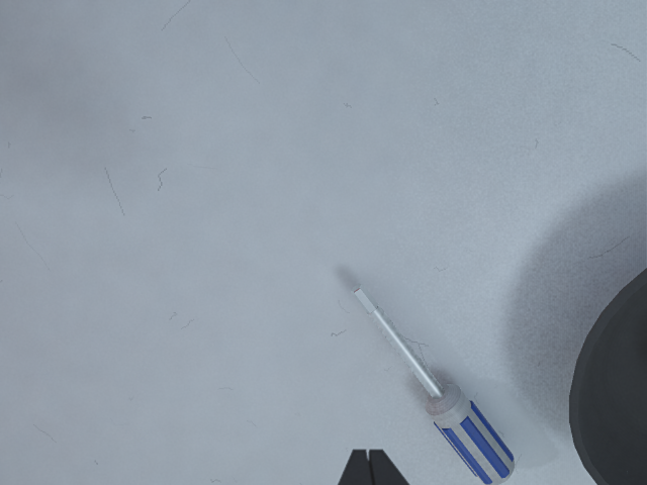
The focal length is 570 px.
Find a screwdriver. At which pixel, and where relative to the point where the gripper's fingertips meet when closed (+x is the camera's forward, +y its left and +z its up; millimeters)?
[448, 406], offset (94, -37, -13)

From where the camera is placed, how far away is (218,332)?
215mm

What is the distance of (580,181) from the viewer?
0.645 feet

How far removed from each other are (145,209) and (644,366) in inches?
7.59

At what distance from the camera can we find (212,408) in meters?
0.225

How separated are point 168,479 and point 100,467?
1.10 inches

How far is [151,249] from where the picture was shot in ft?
0.670

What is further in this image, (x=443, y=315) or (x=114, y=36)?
(x=443, y=315)

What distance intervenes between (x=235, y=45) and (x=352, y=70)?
3.8 cm

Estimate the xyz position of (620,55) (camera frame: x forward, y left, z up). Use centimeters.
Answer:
(18.4, -9.6, 6.0)

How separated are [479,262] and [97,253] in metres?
0.137

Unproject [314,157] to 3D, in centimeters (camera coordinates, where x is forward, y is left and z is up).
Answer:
(19.4, 0.3, 2.9)

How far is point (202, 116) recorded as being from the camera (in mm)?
190

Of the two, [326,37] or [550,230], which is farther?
[550,230]

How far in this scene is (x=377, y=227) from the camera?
0.202 meters

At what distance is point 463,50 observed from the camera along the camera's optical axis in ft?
0.601

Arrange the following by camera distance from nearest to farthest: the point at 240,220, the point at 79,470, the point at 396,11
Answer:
the point at 396,11 → the point at 240,220 → the point at 79,470

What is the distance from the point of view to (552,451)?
0.760 feet
